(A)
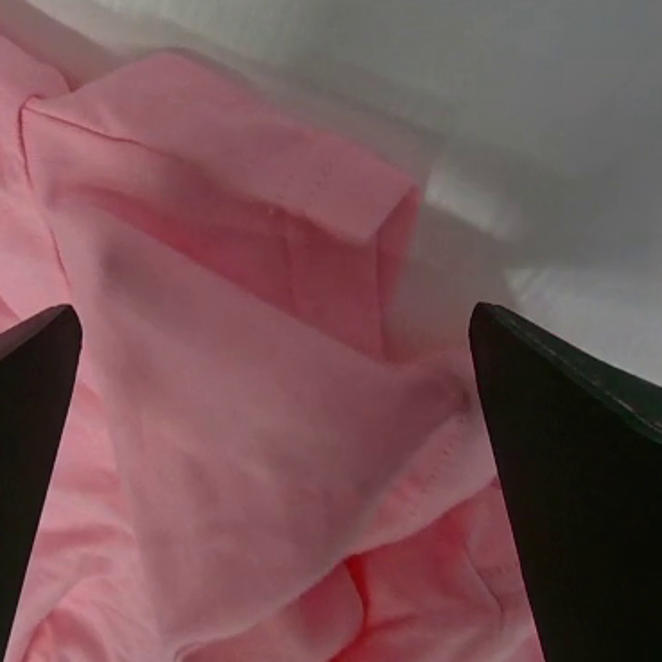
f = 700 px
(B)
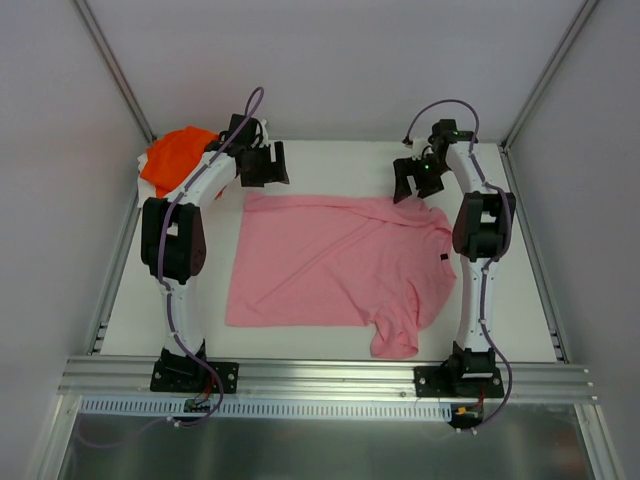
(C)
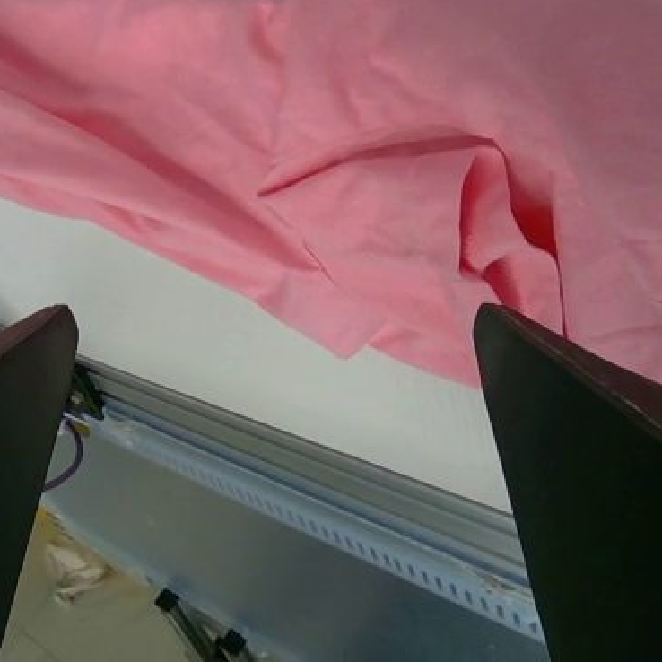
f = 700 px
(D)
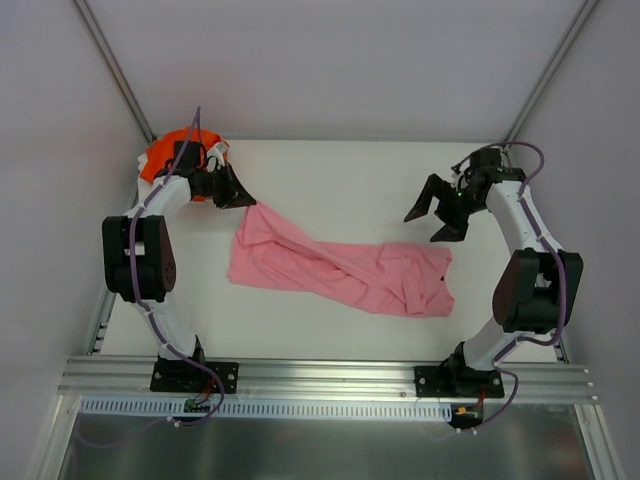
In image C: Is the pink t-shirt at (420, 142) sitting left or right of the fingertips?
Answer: right
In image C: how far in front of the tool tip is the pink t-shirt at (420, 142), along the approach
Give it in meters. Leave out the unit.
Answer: 0.09
